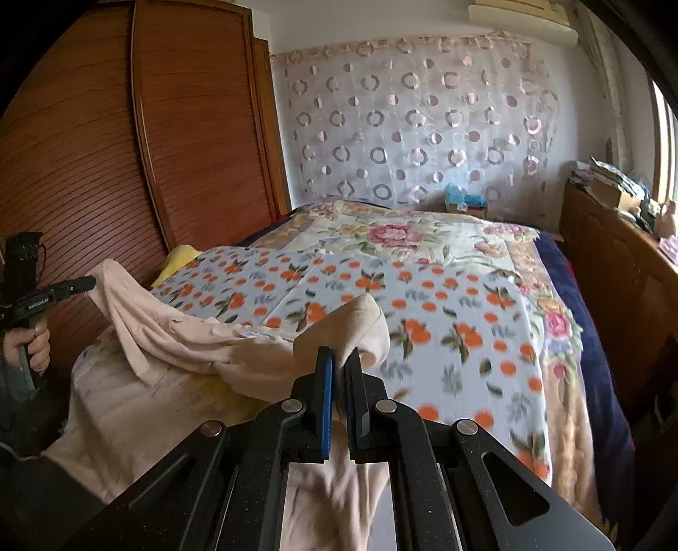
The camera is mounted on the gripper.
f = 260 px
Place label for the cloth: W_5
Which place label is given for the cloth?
The place label for the cloth is W_5.
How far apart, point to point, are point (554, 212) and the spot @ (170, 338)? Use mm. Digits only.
2305
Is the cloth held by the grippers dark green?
No, it's pale peach.
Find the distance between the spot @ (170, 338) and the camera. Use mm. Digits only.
229
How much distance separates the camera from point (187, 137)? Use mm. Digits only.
796
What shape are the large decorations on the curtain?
They are round rings.
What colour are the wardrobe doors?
Reddish brown
